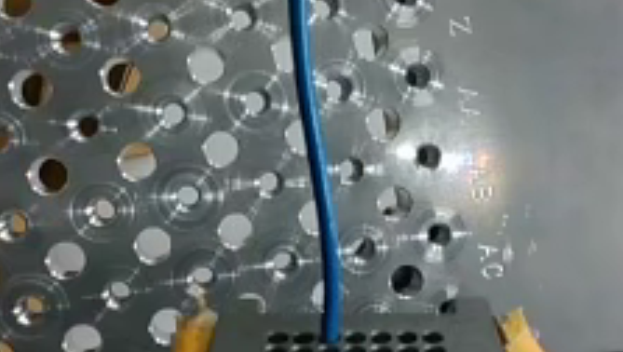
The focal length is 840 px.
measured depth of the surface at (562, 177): 21 cm
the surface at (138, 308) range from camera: 20 cm
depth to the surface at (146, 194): 20 cm
